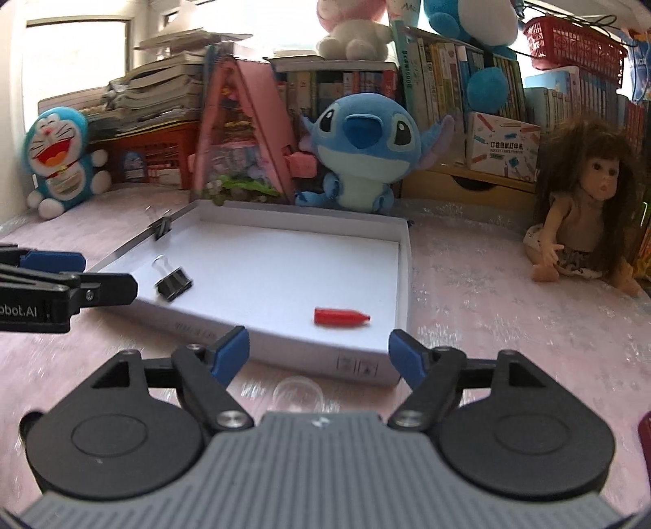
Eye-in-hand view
From the viewpoint of this photo, pixel [331, 95] is 47.6 centimeters away.
Of pixel [473, 115] and pixel [315, 9], the one with the larger depth is pixel [315, 9].
Checking pixel [385, 455] against pixel [392, 170], the one with less depth is pixel [385, 455].
The distance from the camera to pixel [379, 88] is 43.5 centimeters.
Pixel [487, 84] sits 36.3 centimeters from the camera.
